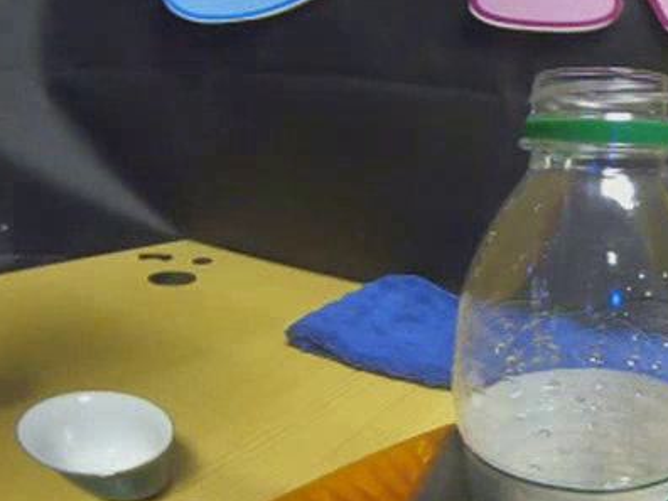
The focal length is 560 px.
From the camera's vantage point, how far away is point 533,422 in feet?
0.334

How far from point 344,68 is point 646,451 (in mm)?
590

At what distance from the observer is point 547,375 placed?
0.325 ft

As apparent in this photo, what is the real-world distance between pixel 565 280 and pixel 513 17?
500 millimetres

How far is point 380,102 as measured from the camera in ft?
1.970

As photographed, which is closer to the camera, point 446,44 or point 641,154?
point 641,154

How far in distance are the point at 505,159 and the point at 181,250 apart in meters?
0.460

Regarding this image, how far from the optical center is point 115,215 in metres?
0.754

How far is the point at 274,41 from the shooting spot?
2.105 feet

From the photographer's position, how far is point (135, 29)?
67.8 centimetres

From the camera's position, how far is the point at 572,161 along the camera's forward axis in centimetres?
10.1

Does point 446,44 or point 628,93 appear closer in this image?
point 628,93

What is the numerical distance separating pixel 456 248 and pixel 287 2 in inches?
15.61

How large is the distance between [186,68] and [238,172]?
17.6cm

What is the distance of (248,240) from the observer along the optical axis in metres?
0.734

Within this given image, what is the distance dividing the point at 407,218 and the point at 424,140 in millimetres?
102

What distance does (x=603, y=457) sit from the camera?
9.4cm

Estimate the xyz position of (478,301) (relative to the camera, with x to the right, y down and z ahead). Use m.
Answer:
(0.030, 0.012, 0.114)

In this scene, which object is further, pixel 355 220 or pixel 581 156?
pixel 355 220

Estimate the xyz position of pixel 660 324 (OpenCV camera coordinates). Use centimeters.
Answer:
(6.0, 1.6, 9.0)

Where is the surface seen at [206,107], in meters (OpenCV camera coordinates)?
(-0.180, -0.205, 0.699)
